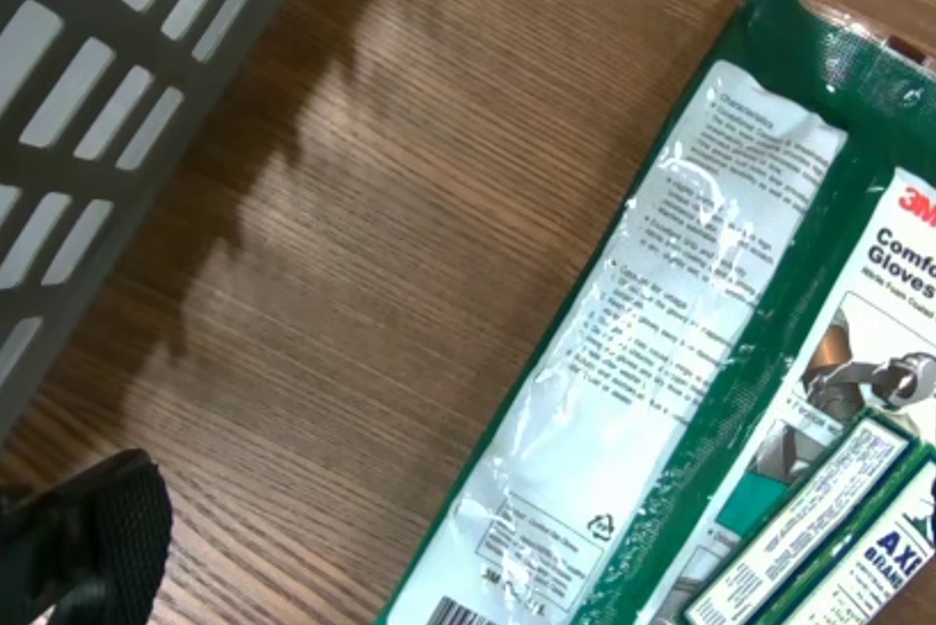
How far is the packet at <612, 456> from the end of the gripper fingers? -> The packet at <612, 456> is 142 millimeters away.
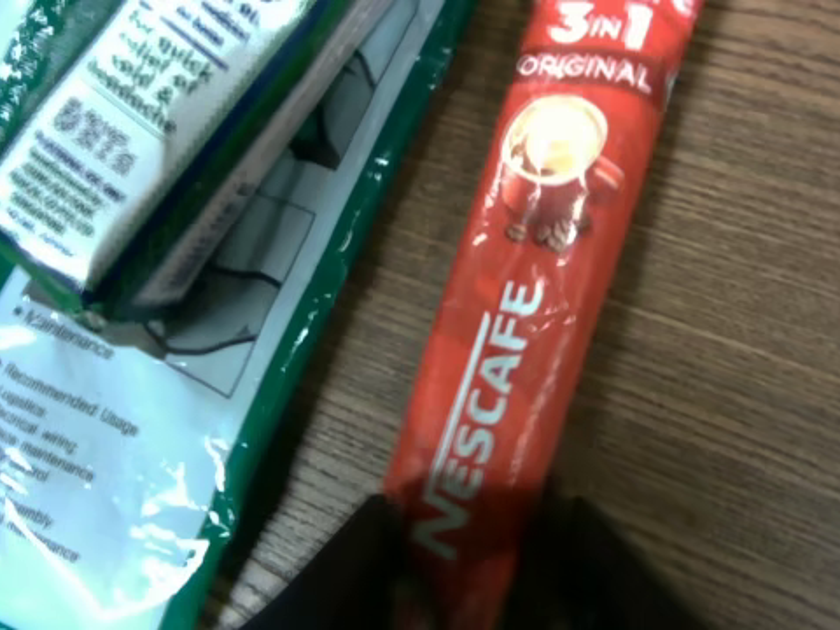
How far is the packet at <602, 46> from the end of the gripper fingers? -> The packet at <602, 46> is 82 millimeters away.
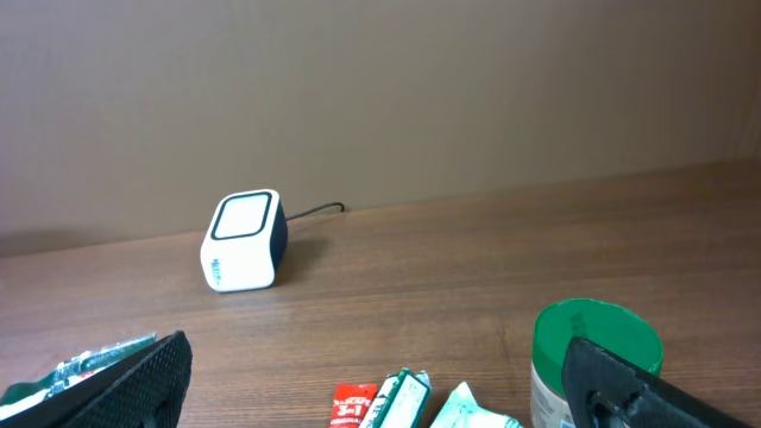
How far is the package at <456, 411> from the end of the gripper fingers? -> The package at <456, 411> is 193 millimeters away.
